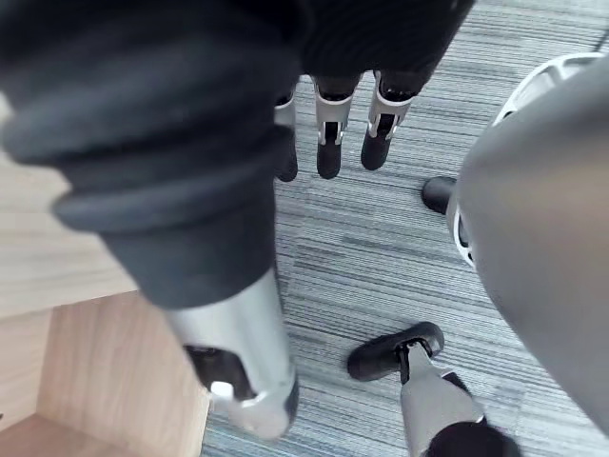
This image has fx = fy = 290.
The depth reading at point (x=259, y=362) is 2.7 in.
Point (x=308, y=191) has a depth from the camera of 23.6 in.
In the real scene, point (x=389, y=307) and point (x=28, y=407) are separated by 30.1 in, point to point.
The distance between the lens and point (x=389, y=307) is 22.3 in.
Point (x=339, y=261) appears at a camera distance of 23.0 in.
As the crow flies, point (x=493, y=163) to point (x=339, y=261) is 17.5 in.
